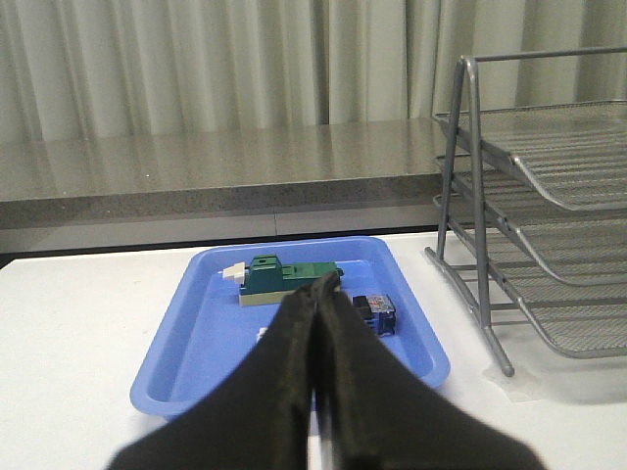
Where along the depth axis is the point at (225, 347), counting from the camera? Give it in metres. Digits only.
0.484
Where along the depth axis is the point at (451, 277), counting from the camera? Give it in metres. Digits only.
0.566
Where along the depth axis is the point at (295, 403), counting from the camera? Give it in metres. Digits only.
0.072
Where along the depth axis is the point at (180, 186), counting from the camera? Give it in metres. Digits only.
0.741
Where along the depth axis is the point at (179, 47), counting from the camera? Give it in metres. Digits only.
1.202
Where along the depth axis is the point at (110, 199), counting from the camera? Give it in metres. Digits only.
0.726
